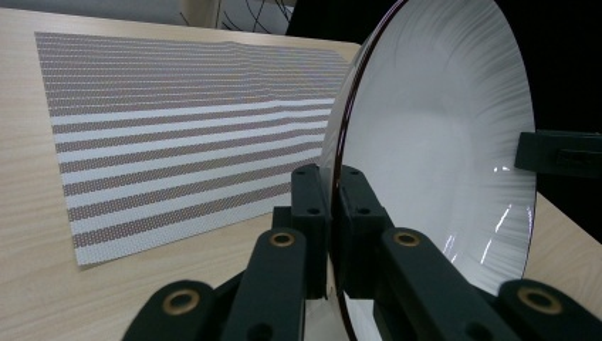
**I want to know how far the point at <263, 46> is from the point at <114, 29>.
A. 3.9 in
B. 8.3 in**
B

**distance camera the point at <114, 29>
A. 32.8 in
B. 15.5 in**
B

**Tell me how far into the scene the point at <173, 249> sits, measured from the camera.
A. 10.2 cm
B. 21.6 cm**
B

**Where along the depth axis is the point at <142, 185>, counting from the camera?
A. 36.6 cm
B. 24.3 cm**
B

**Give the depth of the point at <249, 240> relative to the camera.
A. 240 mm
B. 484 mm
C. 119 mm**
A

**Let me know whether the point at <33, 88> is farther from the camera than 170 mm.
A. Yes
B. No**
A

